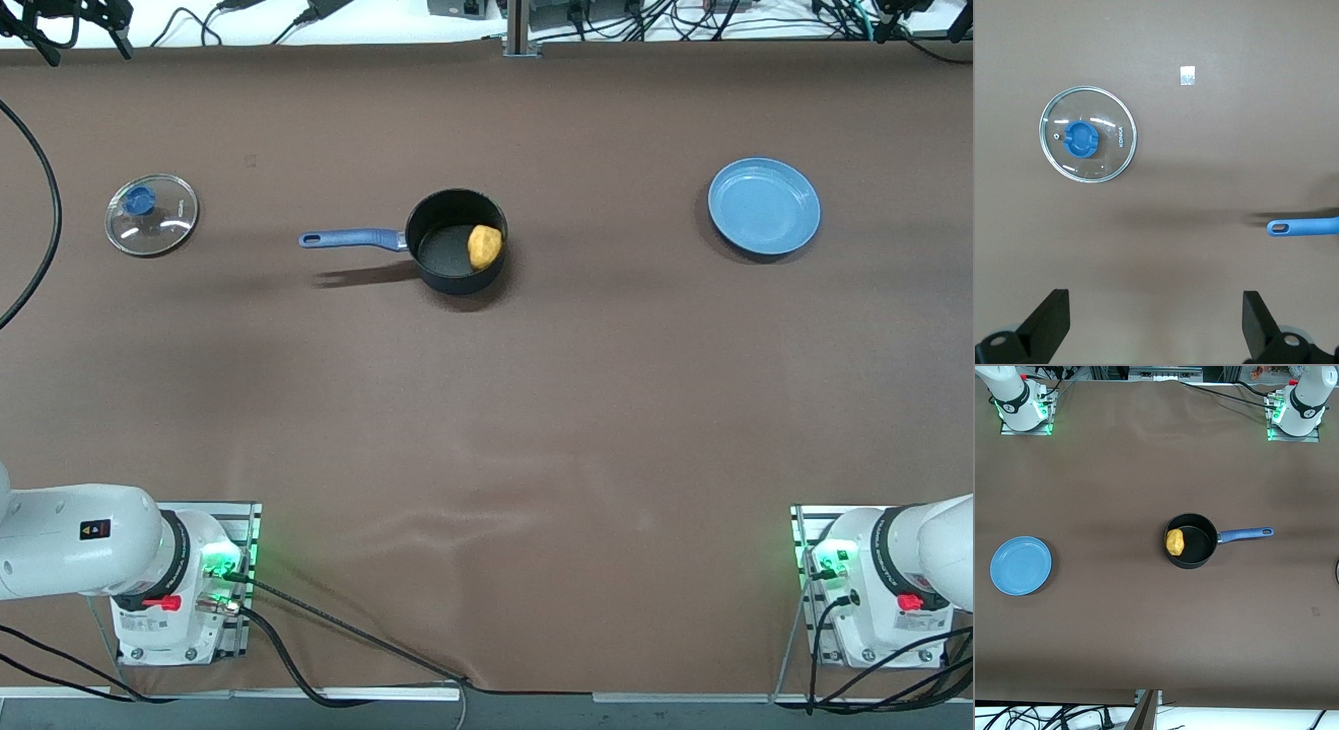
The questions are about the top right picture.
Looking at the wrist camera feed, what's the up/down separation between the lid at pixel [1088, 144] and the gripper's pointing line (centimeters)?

Estimate: 10.0cm up.

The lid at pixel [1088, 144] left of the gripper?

yes

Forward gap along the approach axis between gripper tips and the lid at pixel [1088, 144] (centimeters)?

Roughly 33.5cm.

